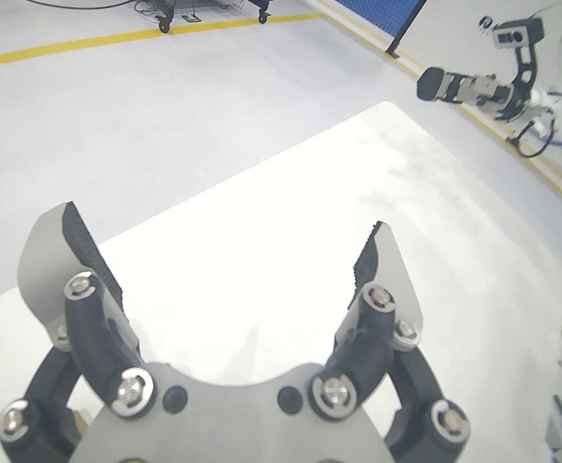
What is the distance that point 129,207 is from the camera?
0.941 meters

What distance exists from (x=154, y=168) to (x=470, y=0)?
2934mm

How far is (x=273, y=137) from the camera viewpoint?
145.4 cm

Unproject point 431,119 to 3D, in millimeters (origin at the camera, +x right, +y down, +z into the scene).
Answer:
(1236, -924, 2305)

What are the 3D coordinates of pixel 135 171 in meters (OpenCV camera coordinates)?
(-0.600, -0.248, 1.021)

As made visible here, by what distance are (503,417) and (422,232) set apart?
0.948ft

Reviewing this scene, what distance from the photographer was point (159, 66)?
140.7 cm

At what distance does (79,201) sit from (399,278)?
1.097 meters

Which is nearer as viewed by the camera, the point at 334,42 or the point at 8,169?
the point at 8,169

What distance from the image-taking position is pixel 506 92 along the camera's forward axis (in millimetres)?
423

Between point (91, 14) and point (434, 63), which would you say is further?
point (434, 63)

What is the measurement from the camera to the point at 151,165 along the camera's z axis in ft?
3.492

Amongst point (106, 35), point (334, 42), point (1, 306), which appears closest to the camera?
point (1, 306)

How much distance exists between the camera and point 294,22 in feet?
7.925

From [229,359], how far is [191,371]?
0.134 feet

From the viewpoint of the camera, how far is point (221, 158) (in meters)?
1.234

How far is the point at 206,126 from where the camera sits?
1.304 meters

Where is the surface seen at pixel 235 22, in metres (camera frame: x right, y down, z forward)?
(-0.354, -1.708, 2.006)

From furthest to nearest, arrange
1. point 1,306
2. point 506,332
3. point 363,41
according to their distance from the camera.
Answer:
point 363,41 → point 506,332 → point 1,306

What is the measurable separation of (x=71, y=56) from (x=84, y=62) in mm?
89

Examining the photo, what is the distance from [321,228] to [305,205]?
1.72 inches

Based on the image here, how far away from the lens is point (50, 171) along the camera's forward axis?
0.873 m

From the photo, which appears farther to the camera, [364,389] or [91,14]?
[91,14]
